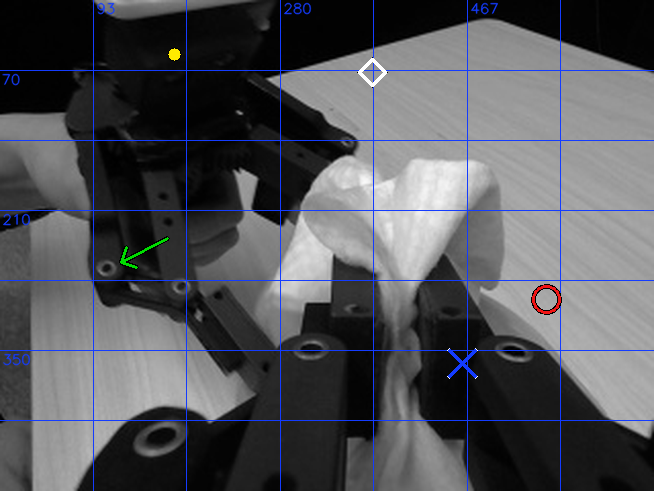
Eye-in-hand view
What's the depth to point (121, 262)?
14.3 cm

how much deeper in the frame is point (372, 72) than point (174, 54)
37.2 cm

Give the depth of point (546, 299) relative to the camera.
25.6 cm

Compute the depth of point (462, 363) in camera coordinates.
7.5 cm

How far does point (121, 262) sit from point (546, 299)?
22.6 cm

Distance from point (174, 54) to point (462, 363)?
13.1 cm

